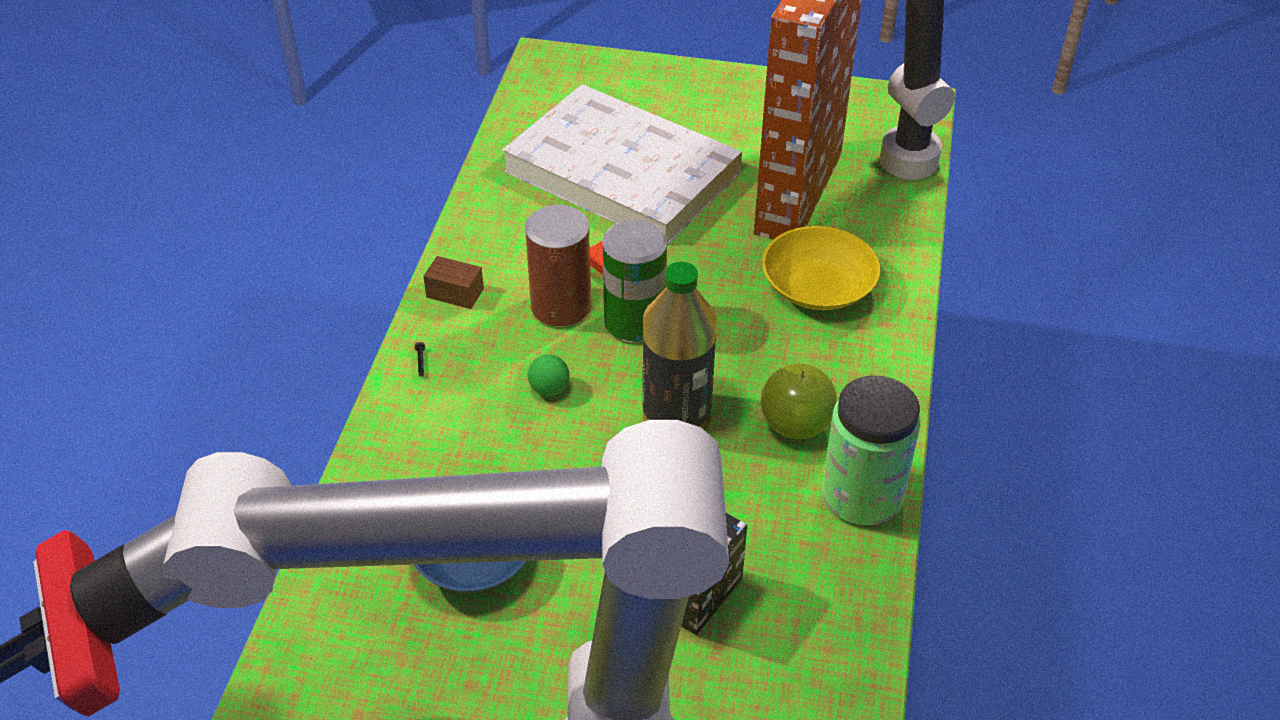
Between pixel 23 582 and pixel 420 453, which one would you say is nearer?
pixel 420 453

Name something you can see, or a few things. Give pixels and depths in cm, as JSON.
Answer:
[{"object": "can", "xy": [558, 265], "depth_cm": 146.9}, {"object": "box", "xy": [803, 108], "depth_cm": 149.4}]

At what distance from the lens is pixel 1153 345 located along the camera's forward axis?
243.8 centimetres

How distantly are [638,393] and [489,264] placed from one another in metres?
0.26

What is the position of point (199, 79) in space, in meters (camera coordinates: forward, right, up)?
(2.957, -0.910, 0.579)

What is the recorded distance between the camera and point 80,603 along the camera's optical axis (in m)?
1.04

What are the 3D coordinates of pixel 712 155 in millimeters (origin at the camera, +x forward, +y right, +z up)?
(1689, 86, 241)

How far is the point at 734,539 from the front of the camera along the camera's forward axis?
1243 millimetres

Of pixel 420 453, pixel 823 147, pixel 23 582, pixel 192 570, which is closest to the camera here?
pixel 192 570

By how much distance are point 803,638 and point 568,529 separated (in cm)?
41.6

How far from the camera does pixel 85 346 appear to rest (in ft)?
7.96

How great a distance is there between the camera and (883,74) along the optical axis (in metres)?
2.98

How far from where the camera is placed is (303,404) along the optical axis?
2.34m

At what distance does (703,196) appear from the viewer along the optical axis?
1662mm

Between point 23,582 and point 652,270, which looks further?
point 23,582

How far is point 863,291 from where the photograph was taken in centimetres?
155.1

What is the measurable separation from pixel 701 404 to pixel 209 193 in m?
1.61
